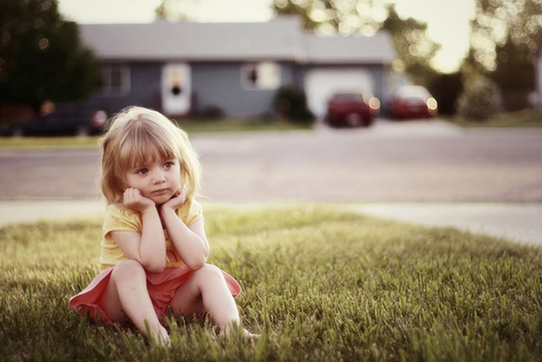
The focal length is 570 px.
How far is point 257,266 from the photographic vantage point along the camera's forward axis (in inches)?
146

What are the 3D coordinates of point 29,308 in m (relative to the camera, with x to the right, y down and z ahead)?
(-1.25, 0.66, 2.93)

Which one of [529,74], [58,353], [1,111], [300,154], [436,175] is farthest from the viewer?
[529,74]

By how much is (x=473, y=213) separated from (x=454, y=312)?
3499 mm

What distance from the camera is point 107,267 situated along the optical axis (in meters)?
2.84

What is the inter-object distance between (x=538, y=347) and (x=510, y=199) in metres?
4.95

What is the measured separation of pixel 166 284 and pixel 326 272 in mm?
1172

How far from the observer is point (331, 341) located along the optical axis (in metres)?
2.38

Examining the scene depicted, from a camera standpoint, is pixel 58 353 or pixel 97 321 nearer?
pixel 58 353

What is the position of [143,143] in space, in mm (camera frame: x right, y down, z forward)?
(-589, -172, 2615)

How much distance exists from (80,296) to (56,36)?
21.8 m

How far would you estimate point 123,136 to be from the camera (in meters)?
2.65

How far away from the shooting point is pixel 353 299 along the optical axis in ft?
9.61

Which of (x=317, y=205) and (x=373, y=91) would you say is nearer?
(x=317, y=205)

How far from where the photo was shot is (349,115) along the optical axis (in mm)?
23906

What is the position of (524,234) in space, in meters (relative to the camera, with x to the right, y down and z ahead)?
(2.21, 0.47, 4.92)

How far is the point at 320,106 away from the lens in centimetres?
3142

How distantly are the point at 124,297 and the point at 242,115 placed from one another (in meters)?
27.3

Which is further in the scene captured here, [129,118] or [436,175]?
[436,175]

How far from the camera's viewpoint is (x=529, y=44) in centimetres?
5525

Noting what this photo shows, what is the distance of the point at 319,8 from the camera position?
52531 millimetres

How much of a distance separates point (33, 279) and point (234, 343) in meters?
1.83

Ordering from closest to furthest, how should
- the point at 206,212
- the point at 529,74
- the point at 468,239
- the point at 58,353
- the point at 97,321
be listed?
the point at 58,353, the point at 97,321, the point at 468,239, the point at 206,212, the point at 529,74
